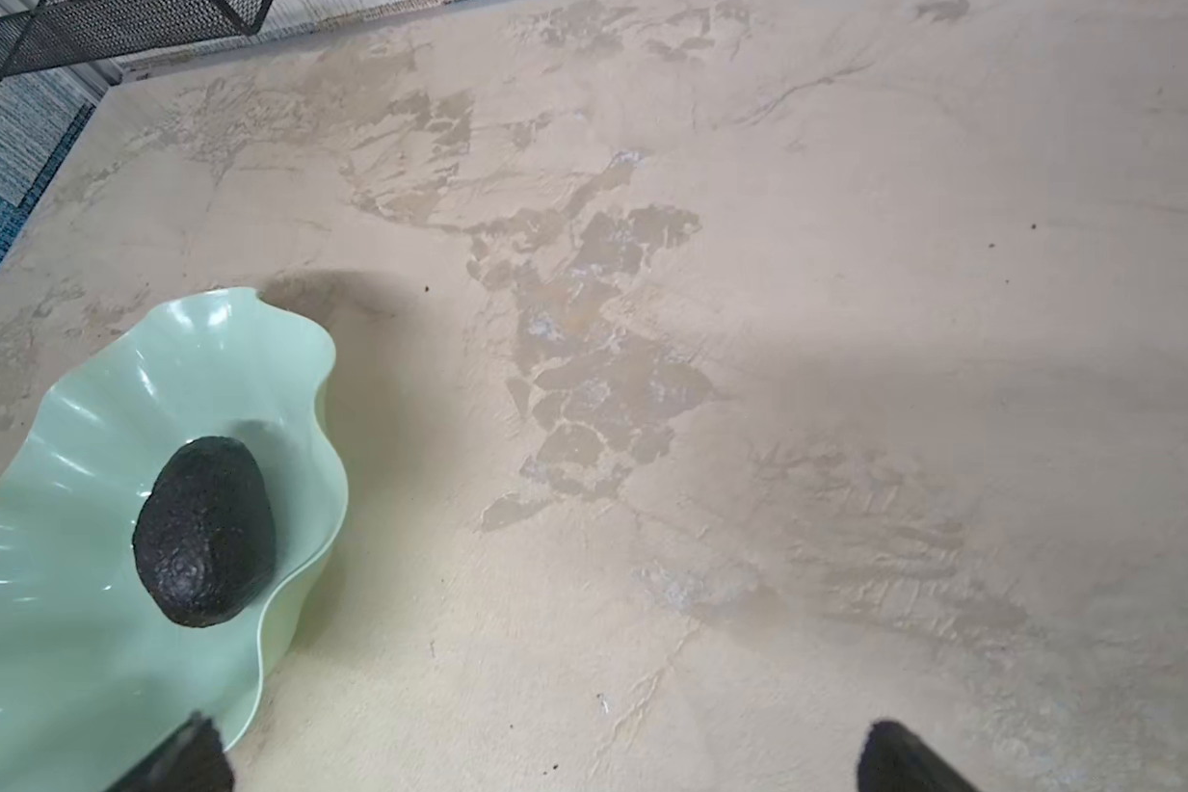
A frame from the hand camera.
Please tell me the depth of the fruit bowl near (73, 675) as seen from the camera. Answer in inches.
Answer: 12.3 inches
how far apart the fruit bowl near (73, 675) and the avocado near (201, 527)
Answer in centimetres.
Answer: 10.8 centimetres
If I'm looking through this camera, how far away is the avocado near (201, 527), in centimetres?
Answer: 28.5 centimetres
